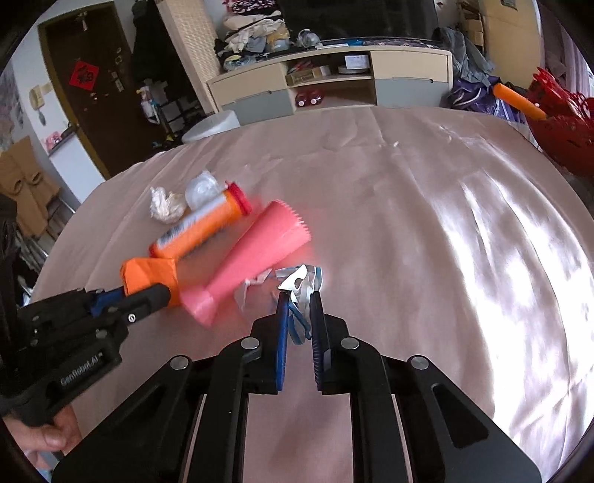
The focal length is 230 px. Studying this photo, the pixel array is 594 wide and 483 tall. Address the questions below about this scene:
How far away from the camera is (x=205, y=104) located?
1.185m

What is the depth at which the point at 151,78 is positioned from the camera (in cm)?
131.3

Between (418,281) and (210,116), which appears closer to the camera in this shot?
(418,281)

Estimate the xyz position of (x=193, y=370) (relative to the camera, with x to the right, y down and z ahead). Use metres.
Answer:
(-0.036, 0.044, 0.065)

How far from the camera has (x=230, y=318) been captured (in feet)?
0.451

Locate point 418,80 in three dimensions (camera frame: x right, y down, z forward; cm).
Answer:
(67.1, -90.4, 88.2)

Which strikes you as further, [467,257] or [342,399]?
[467,257]

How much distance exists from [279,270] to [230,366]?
0.085 m

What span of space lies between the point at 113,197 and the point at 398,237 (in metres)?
0.515

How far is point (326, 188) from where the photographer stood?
0.197 meters

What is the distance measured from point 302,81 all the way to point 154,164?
44.16 inches

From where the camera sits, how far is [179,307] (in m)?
0.152

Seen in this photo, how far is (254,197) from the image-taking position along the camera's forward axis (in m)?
0.213

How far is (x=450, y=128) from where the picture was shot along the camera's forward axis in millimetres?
223

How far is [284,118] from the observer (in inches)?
13.54

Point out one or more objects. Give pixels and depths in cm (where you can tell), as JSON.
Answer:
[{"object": "clear plastic scrap", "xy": [297, 286]}, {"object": "pink cup", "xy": [256, 249], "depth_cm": 13.8}]

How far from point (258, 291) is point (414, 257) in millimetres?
103

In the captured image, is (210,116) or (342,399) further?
(210,116)
